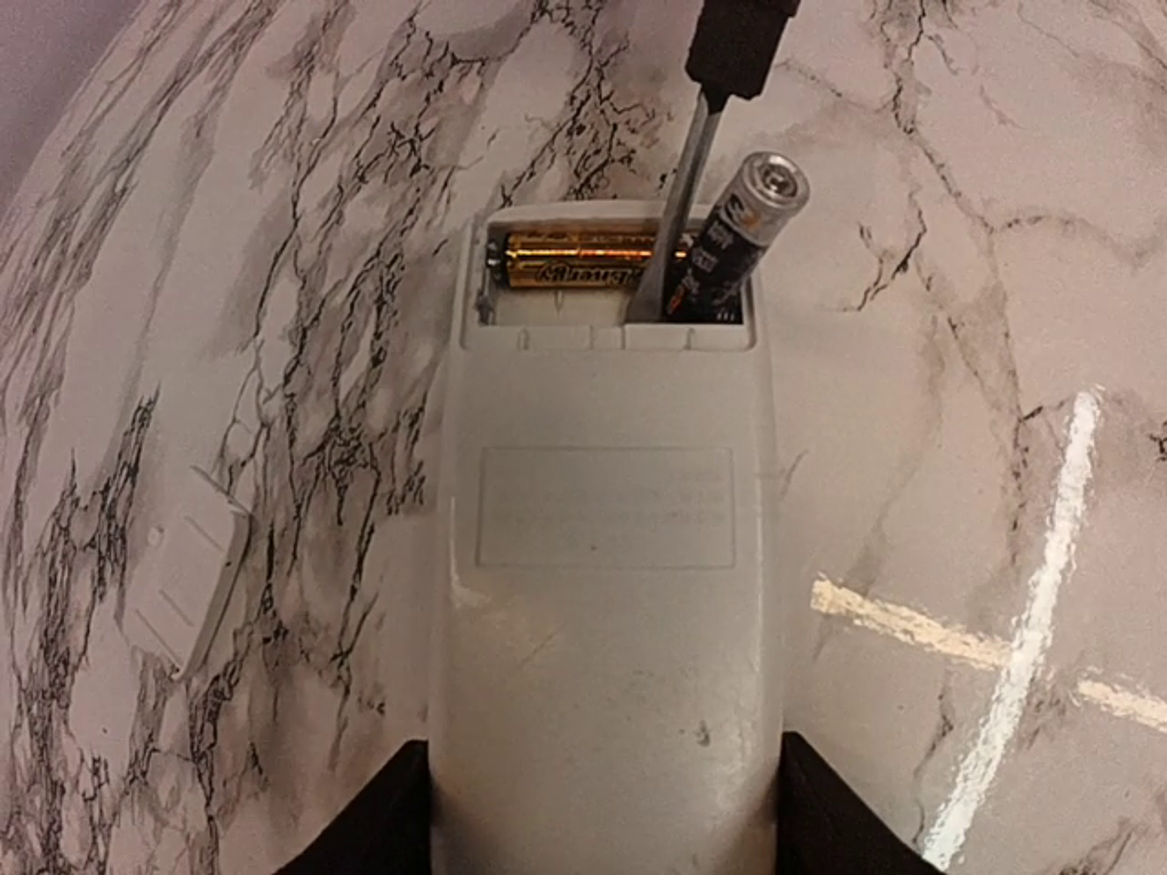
To get to the spot where the screwdriver at (739, 31) is, the gold battery at (560, 256) should go, by the camera's axes, 2.6 centimetres right, 2.3 centimetres up and 3.7 centimetres back.
Shifting the screwdriver at (739, 31) onto where the dark battery at (768, 192) is means going, along the camera's axes, 0.5 centimetres right, 2.1 centimetres down and 1.1 centimetres forward.
